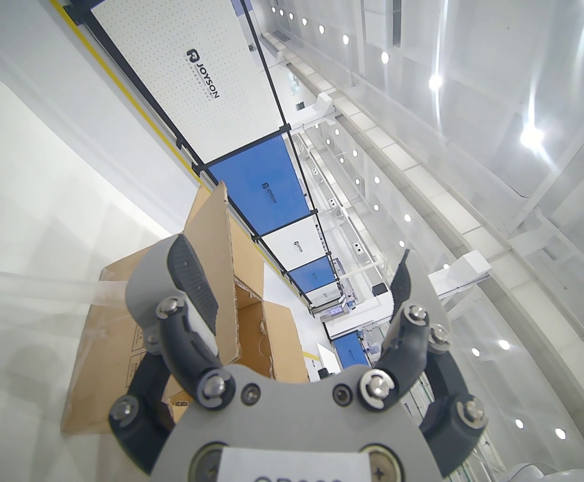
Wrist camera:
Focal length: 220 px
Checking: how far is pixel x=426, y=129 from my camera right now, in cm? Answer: 498.6
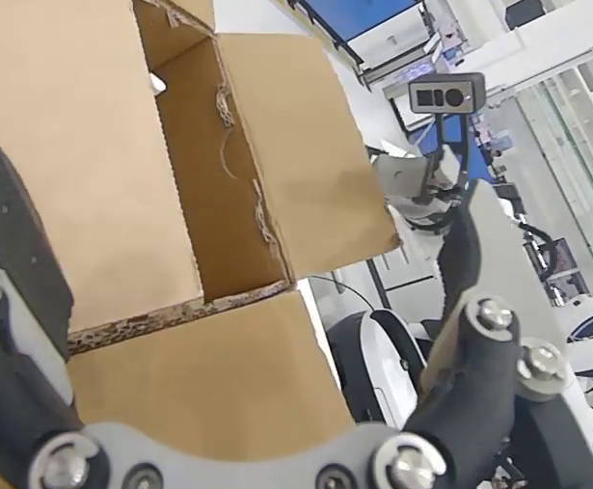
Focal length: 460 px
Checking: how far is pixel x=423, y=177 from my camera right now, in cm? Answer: 41.3
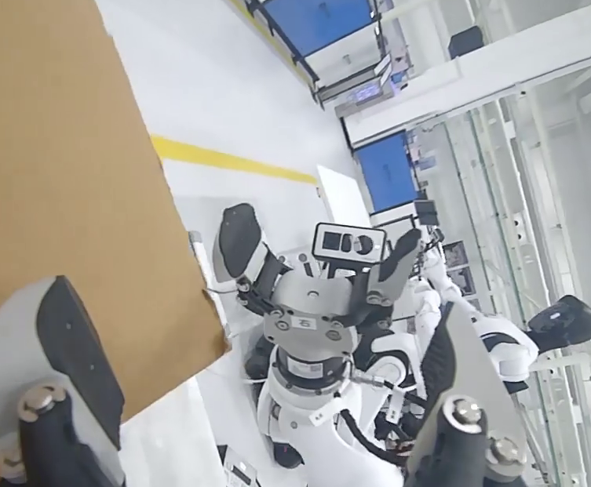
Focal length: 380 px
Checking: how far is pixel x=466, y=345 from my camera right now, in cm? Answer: 10.5
